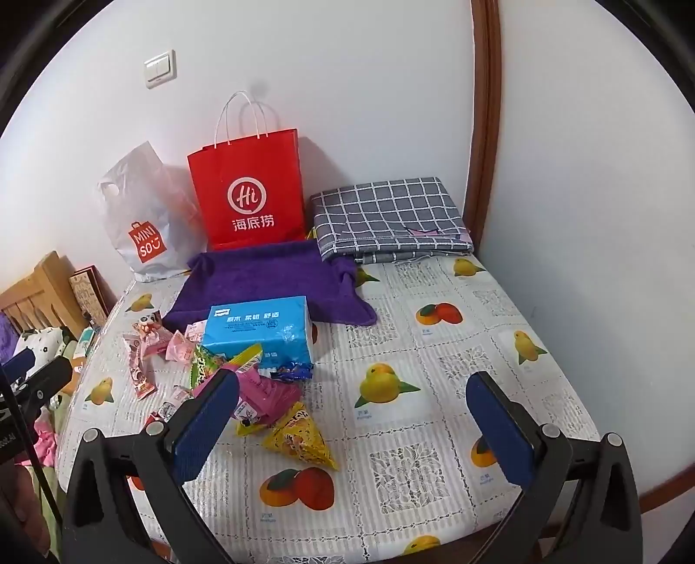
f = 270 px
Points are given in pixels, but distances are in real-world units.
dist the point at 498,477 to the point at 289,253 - 56cm
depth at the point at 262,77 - 42cm
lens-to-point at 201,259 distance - 54cm
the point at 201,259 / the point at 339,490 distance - 54cm
